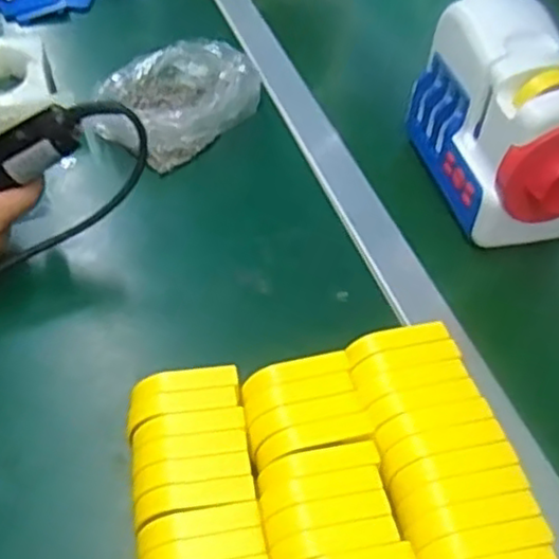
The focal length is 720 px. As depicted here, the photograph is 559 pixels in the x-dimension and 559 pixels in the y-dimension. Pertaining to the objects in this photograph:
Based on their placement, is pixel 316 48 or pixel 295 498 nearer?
pixel 295 498

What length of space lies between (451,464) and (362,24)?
0.87 meters

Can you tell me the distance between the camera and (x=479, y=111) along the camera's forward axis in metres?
0.60

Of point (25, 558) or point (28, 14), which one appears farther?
point (28, 14)

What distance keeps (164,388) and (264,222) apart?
23.4cm

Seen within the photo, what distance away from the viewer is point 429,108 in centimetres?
66.6

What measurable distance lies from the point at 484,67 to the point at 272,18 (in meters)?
0.63

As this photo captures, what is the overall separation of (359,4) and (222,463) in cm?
89.4

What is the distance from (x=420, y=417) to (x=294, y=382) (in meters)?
0.08

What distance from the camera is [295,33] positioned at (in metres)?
1.16

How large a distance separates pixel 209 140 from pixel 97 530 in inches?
15.11

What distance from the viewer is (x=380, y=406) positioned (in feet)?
1.46

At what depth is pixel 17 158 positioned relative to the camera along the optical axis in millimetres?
549

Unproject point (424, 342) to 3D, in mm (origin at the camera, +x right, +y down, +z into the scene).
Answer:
(95, 43, 478)

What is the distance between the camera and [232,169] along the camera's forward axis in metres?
0.69

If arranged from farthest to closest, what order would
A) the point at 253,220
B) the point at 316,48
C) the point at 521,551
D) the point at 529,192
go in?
the point at 316,48
the point at 253,220
the point at 529,192
the point at 521,551

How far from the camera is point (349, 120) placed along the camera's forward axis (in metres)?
1.18

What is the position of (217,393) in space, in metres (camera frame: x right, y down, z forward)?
(-0.039, 0.072, 0.446)

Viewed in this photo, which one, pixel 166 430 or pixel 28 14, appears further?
pixel 28 14

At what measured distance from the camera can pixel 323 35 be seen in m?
1.15

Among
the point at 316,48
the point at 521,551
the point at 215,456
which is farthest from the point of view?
the point at 316,48

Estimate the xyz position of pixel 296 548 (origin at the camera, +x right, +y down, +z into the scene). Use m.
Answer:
(0.010, 0.148, 0.382)

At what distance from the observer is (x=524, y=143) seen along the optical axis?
54.2 centimetres
